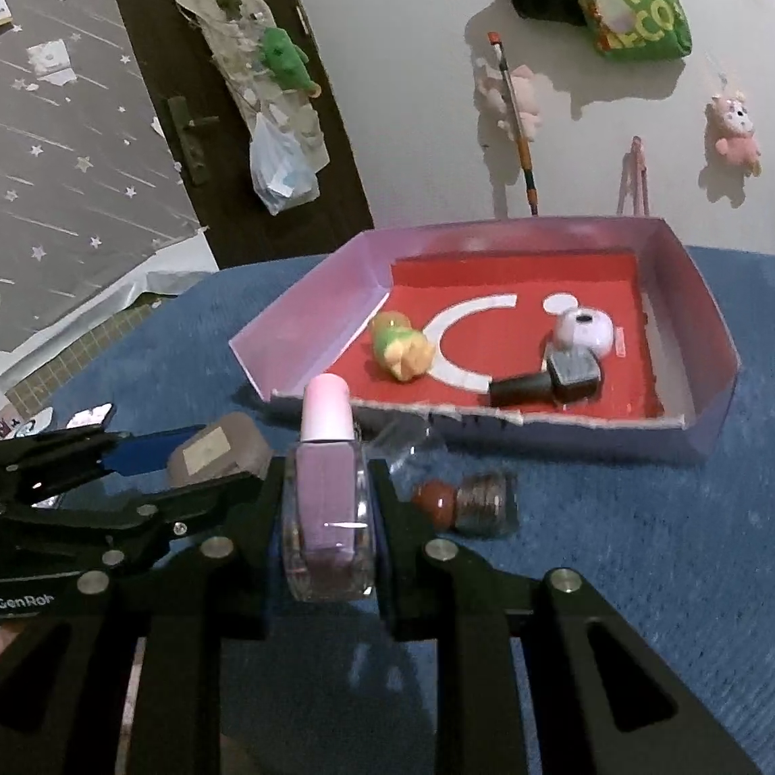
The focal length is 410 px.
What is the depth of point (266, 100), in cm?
107.1
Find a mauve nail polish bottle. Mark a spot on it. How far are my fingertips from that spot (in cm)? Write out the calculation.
Where the fingertips would meet: at (330, 480), depth ≈ 12.9 cm
Mauve nail polish bottle: at (327, 529), depth ≈ 9.3 cm
Forward = object depth − fingertip depth = 9.3 − 12.9 = -3.6 cm
Right of the fingertips ≈ -0.1 cm
Down from the fingertips ≈ 0.2 cm
Distance = √(forward² + right² + down²) = √((-3.6)² + (-0.1)² + 0.2²) = 3.6 cm
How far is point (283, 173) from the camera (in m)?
1.083
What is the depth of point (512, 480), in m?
0.179
